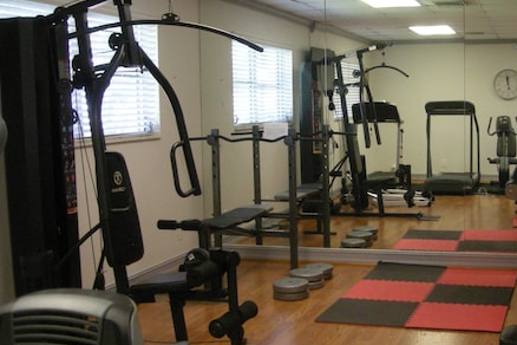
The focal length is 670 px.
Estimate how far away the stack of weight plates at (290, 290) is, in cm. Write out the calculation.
Opposite edges: (272, 289), (309, 289)
Physical size ≈ 24.7 cm
Apparent size = 309 - 272 = 37 px
Depth = focal length × physical size / apparent size = 670 × 24.7 / 37 = 447.3 cm
